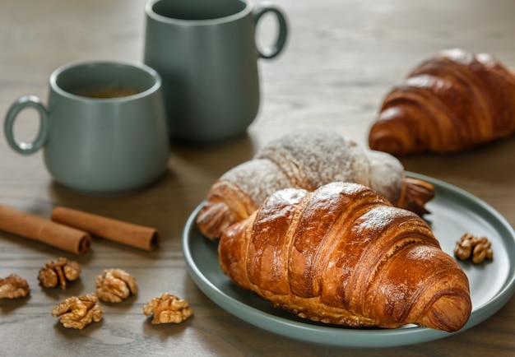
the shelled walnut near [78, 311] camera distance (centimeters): 73.7
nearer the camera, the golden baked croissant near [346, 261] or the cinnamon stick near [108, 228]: golden baked croissant
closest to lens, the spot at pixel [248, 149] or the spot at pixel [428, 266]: spot at pixel [428, 266]
